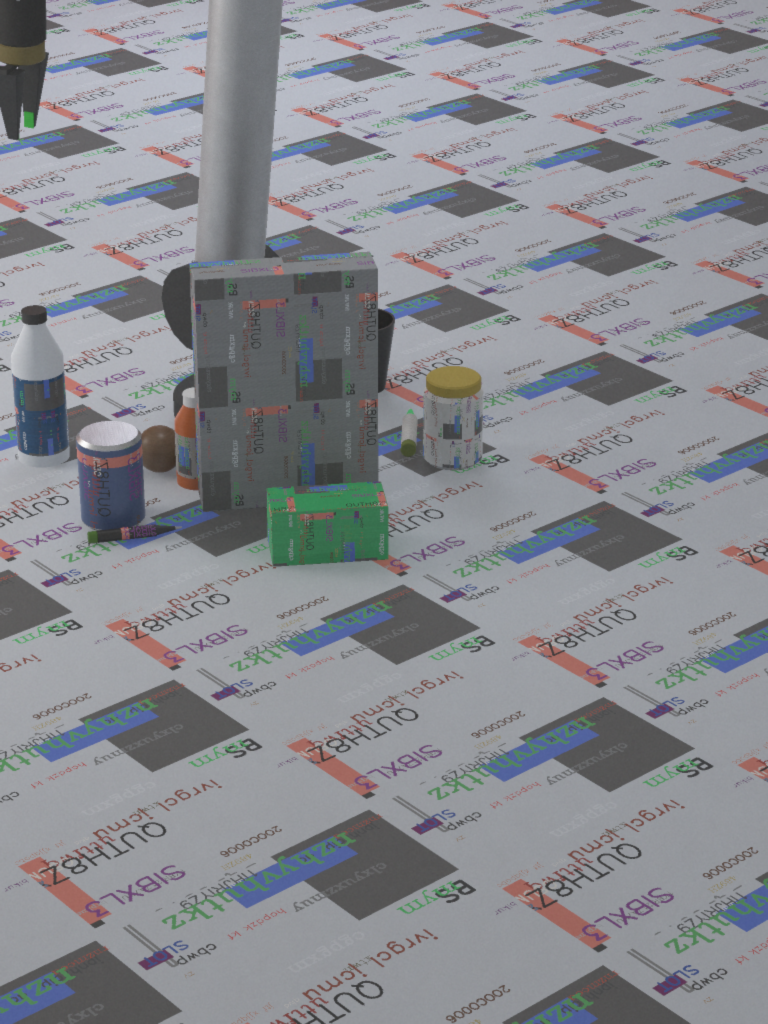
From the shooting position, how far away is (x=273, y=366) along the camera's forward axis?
9.219 feet

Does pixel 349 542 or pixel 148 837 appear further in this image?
pixel 349 542

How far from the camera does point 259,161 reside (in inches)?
114.79

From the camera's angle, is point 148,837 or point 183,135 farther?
point 183,135

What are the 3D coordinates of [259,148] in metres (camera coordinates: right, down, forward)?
(-0.146, -0.426, 2.906)

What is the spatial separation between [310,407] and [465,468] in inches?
9.36

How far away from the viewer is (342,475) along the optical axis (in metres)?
2.888

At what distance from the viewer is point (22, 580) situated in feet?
8.969

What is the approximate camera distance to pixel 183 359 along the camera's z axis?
3271 millimetres

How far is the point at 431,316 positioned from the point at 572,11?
1.532m

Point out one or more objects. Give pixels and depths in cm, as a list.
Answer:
- ball (159,448): 293.7 cm
- jar (453,418): 293.9 cm

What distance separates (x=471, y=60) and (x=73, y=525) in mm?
1878

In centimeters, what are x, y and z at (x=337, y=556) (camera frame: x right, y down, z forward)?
(-5.2, 5.0, 276.5)

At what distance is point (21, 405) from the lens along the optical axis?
2.954 metres

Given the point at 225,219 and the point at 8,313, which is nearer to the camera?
the point at 225,219

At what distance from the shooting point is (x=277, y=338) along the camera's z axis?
2.795 metres

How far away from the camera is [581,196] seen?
12.549ft

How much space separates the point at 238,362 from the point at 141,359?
0.497 meters
